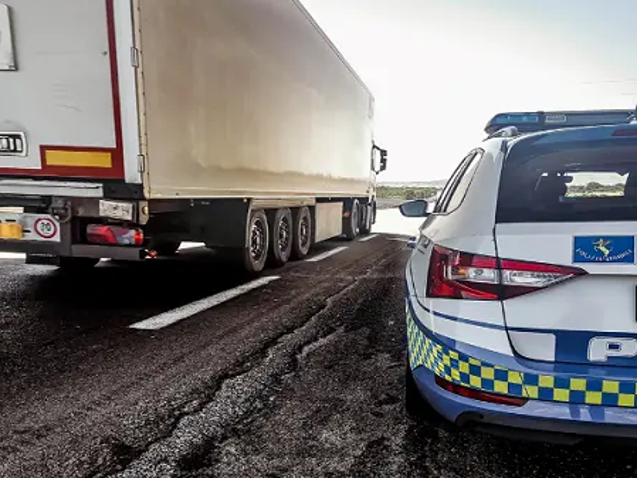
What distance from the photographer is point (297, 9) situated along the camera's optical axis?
7558 mm

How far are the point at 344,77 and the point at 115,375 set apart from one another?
346 inches

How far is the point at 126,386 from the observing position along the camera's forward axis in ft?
10.1

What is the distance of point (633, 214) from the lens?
189 centimetres

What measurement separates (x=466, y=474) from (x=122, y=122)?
3547 mm

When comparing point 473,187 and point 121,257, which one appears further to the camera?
point 121,257

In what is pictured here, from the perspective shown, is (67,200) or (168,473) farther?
(67,200)

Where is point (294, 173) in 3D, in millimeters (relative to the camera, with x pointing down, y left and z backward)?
(-955, 349, -8049)

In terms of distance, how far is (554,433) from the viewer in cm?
186

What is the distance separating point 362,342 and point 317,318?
783 millimetres

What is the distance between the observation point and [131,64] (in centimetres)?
424

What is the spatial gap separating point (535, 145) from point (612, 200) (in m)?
0.38

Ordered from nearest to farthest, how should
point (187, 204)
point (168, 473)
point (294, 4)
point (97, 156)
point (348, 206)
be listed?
1. point (168, 473)
2. point (97, 156)
3. point (187, 204)
4. point (294, 4)
5. point (348, 206)

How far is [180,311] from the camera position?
494 centimetres

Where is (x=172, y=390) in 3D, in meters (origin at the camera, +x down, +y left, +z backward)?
(0.83, 0.79, -3.02)

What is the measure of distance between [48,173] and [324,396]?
10.0ft

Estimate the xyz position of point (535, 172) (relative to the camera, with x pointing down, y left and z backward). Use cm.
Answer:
(-28, -91, -227)

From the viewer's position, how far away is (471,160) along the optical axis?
282 cm

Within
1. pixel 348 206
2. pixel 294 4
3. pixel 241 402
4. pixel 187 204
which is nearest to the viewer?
pixel 241 402

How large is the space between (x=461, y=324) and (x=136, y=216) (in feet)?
11.0

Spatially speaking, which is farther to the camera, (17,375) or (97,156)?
(97,156)

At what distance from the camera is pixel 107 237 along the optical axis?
4.81 metres

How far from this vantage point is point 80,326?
173 inches
